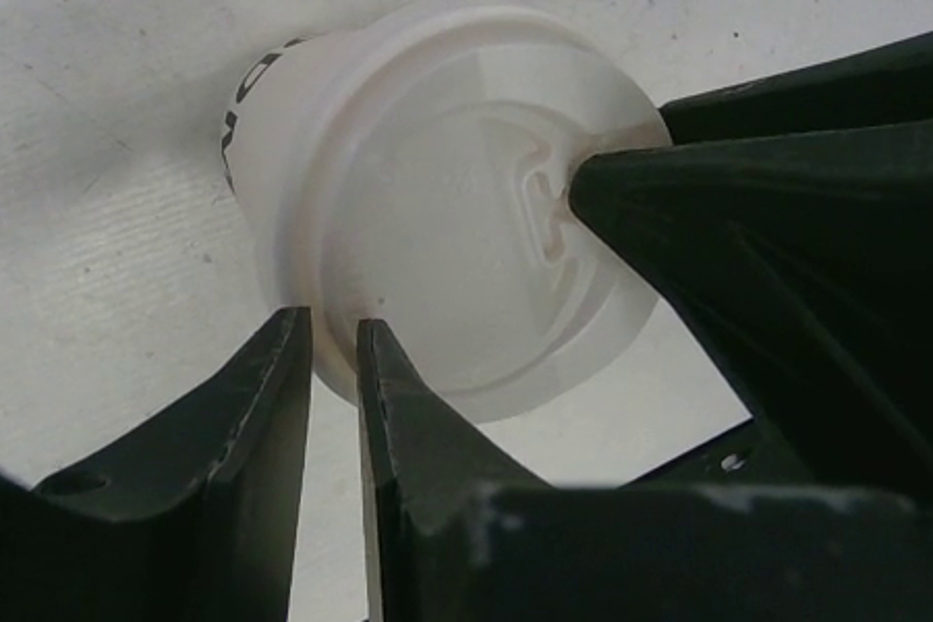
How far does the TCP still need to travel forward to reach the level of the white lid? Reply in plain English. Approximately 1.7 cm.
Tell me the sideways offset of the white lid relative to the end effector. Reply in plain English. Maybe 2.2 cm to the right.
